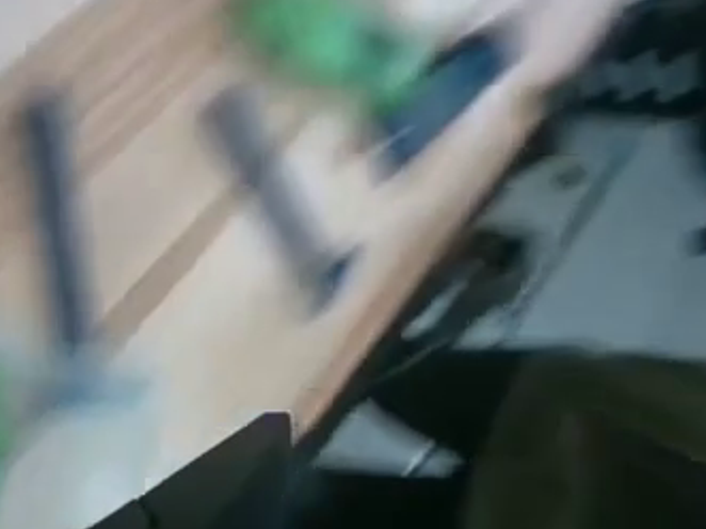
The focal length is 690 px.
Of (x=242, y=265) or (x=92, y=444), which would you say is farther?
(x=242, y=265)

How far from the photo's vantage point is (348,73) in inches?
13.28

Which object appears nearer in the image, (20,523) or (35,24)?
(35,24)

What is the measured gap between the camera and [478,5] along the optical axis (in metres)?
0.430

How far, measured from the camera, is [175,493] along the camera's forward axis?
7.4 cm

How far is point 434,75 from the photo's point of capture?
39.3 centimetres

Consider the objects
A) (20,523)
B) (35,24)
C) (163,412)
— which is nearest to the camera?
(35,24)

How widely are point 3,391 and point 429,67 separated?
275 mm

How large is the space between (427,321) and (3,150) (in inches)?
10.40

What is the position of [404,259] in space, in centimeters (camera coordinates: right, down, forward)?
(3.2, -0.3, 42.6)

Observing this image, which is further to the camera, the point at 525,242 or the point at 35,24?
the point at 525,242

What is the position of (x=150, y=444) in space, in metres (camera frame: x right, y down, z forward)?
(-0.092, 0.083, 0.314)

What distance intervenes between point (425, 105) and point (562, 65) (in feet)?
0.609

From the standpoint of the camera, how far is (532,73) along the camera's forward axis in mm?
494

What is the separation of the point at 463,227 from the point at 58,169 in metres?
0.261

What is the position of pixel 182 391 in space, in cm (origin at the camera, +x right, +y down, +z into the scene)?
(-7.9, 5.9, 32.1)

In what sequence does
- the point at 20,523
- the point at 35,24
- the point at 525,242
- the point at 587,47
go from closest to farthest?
the point at 35,24 < the point at 20,523 < the point at 525,242 < the point at 587,47

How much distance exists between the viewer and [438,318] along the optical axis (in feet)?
1.420

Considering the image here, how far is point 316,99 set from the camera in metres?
0.343

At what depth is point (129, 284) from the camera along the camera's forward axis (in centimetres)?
29.1

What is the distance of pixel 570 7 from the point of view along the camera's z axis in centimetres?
51.7

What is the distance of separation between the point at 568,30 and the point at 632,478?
0.501 metres

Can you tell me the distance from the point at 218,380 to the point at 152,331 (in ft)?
0.159
